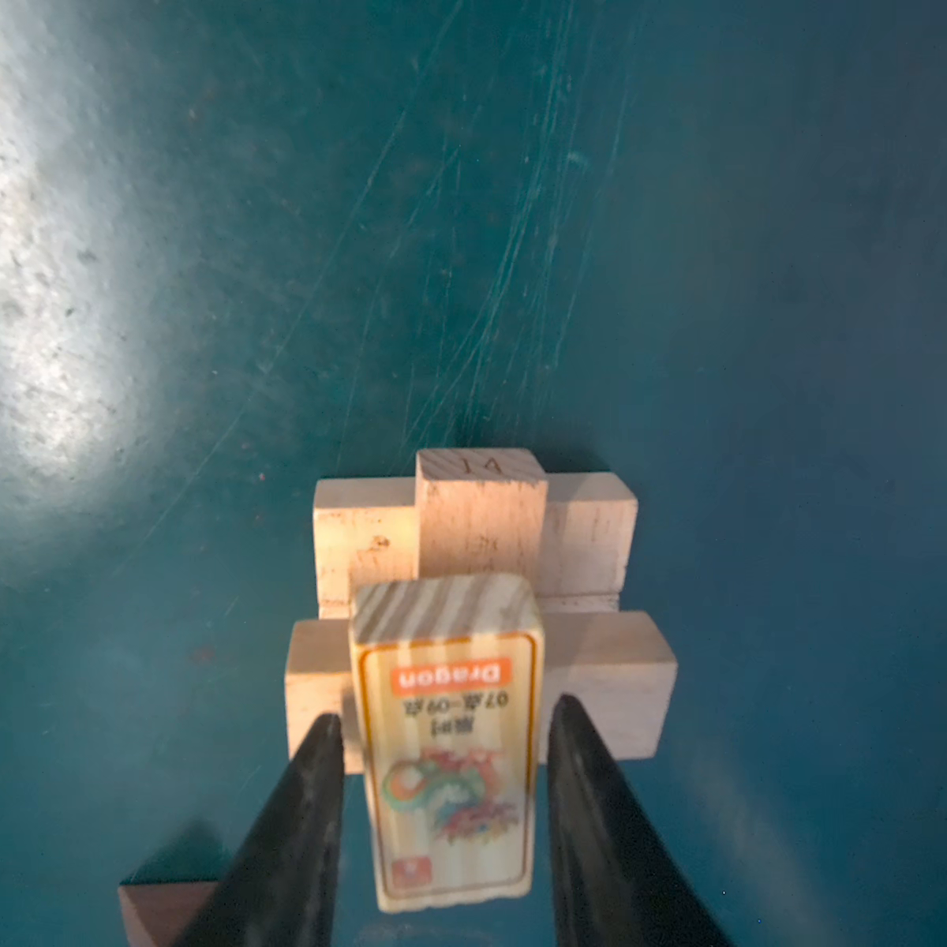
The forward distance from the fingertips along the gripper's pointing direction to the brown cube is 27mm.
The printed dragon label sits 12mm from the gripper's fingertips.
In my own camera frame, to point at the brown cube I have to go down.
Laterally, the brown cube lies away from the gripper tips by 85mm left.
